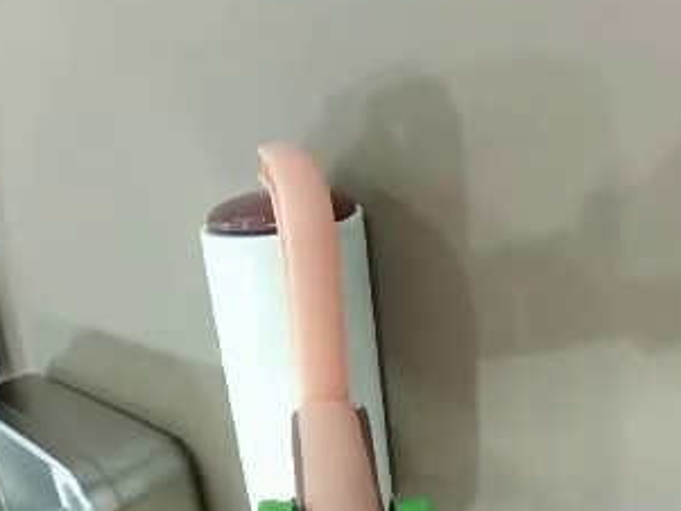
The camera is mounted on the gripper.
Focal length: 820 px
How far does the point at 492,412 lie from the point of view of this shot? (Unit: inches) 8.6 inches.
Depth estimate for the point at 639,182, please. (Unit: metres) 0.172 metres.
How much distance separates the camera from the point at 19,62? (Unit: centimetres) 36.6 centimetres.
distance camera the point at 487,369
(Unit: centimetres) 21.6 centimetres.
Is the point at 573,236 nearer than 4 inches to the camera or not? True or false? False.
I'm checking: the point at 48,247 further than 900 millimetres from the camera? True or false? False.
